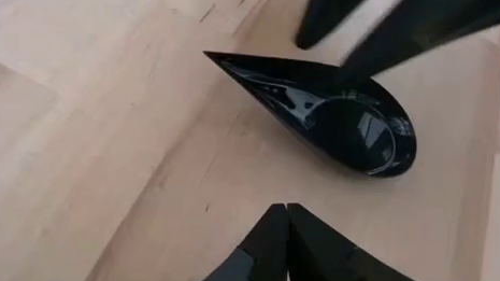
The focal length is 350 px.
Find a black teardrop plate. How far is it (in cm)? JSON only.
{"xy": [353, 121], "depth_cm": 14.1}
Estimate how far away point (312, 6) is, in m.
0.147
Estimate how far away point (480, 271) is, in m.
0.149
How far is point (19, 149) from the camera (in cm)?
12.6
